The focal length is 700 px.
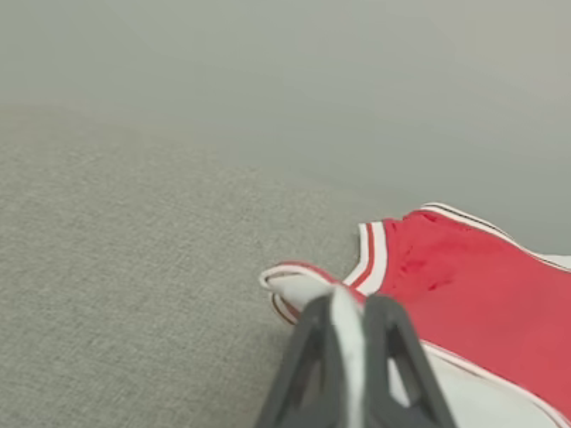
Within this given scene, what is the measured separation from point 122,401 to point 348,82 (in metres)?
0.556

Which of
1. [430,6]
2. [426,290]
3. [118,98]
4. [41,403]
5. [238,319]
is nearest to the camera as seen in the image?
[41,403]

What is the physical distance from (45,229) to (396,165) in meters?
0.485

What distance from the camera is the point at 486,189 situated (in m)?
0.751

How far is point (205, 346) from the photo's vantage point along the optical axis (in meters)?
0.299

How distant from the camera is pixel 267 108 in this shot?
80.6 centimetres

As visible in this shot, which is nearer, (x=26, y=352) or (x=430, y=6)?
(x=26, y=352)

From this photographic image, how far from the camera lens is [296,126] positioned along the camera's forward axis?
0.801 m

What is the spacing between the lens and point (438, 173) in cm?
76.3

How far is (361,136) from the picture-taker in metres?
0.778

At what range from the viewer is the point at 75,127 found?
51.8 cm

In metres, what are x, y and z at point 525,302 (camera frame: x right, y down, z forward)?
(0.133, 0.049, 0.370)

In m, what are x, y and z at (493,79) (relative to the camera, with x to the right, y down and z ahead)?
(0.214, -0.139, 0.704)

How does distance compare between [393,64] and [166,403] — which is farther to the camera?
[393,64]

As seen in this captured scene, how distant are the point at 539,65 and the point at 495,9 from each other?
71 mm

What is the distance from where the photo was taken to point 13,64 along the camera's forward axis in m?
0.900

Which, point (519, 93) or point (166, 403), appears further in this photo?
point (519, 93)

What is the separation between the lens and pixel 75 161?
0.448m

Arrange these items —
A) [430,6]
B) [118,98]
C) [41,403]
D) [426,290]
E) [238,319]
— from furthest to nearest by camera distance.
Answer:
[118,98], [430,6], [426,290], [238,319], [41,403]

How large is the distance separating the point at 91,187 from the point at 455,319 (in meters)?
0.220

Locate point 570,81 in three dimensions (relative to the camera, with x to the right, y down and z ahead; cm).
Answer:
(28.6, -13.5, 67.8)

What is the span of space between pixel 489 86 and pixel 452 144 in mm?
73

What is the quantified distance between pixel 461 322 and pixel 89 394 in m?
0.179
